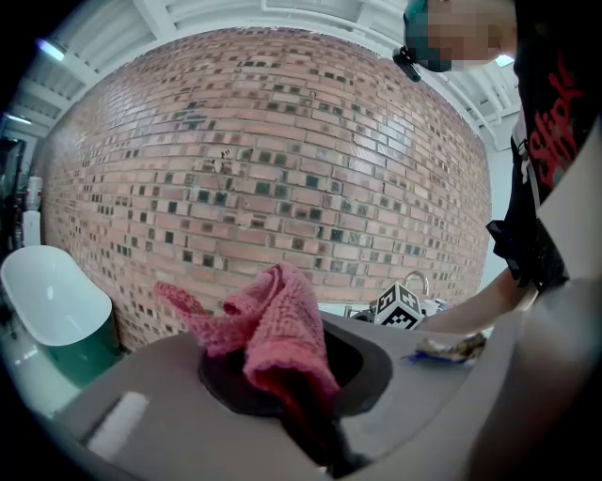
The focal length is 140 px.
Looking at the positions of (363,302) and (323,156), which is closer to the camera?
(323,156)

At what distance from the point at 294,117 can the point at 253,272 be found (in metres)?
0.657

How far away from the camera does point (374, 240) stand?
0.583 metres

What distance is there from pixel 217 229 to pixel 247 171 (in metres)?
0.249

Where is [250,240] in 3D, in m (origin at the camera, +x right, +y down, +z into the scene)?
(-0.210, 0.012, 0.509)

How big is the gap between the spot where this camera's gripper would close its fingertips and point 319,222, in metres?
0.446

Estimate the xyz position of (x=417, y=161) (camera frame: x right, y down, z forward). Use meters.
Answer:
(0.586, -0.410, 0.590)

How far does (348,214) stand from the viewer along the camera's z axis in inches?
21.83

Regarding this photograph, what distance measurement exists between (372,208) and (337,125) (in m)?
0.394

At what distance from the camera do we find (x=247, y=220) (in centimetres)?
50.1

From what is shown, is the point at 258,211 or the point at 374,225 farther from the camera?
the point at 374,225

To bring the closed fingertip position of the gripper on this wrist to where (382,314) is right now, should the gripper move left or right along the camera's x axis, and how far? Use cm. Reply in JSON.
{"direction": "right", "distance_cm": 13.4}

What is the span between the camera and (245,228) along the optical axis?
50.3cm

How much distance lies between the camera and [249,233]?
0.506m

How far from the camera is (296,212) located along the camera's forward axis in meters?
0.524

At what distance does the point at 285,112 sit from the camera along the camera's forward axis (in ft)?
1.572

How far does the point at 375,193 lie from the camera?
1.853ft

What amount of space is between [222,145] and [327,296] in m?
0.761

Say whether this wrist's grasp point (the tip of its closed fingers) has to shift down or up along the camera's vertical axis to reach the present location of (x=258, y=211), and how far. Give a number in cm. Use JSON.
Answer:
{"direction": "up", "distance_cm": 15.0}

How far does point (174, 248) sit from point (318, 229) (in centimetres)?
60.3

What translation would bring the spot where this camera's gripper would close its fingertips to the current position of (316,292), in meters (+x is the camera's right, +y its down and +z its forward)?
(0.032, 0.175, 0.455)

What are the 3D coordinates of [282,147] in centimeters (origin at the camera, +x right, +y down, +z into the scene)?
(-9.4, -35.0, 49.4)

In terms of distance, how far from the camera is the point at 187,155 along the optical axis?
0.437m

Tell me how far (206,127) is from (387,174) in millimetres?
821
